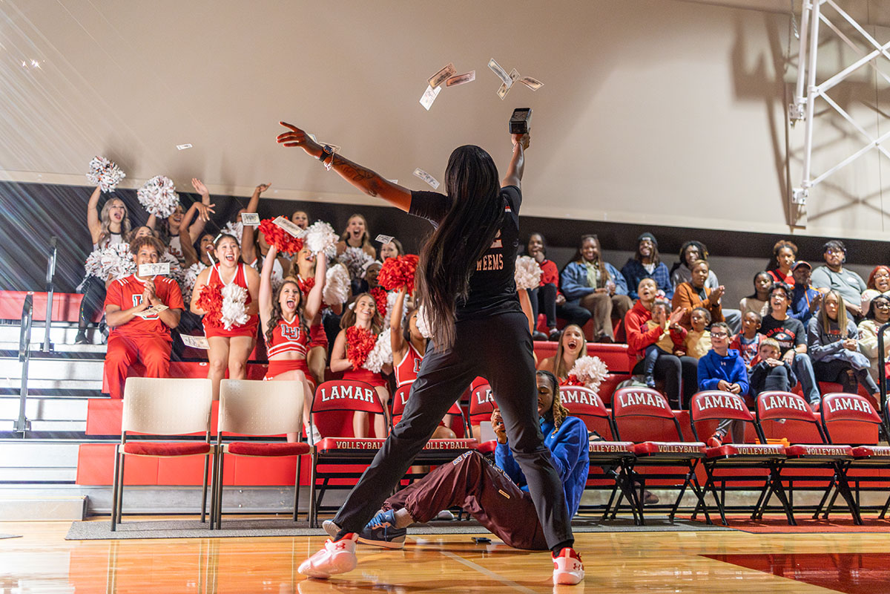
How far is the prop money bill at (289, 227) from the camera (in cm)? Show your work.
Edge pixels: (275, 218), (303, 236)
Actual span ≈ 30.1 cm
Apparent span = sqrt((303 - 275)^2 + (236 - 218)^2) = 33 px
Focal length ≈ 730 px
Depth = focal length * actual span / apparent span = 730 * 30.1 / 33 = 665.8 cm
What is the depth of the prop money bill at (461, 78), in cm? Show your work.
Edge pixels: (444, 82), (475, 75)
Actual span ≈ 15.5 cm
Apparent span = sqrt((475 - 444)^2 + (82 - 75)^2) = 32 px
Depth = focal length * actual span / apparent span = 730 * 15.5 / 32 = 353.6 cm
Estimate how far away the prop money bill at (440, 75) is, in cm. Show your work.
Edge pixels: (429, 85), (454, 66)
Actual span ≈ 15.0 cm
Apparent span = sqrt((454 - 429)^2 + (85 - 66)^2) = 31 px
Depth = focal length * actual span / apparent span = 730 * 15.0 / 31 = 353.2 cm
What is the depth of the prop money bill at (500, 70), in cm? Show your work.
Edge pixels: (489, 60), (511, 83)
Actual span ≈ 15.0 cm
Apparent span = sqrt((511 - 489)^2 + (83 - 60)^2) = 32 px
Depth = focal length * actual span / apparent span = 730 * 15.0 / 32 = 342.2 cm
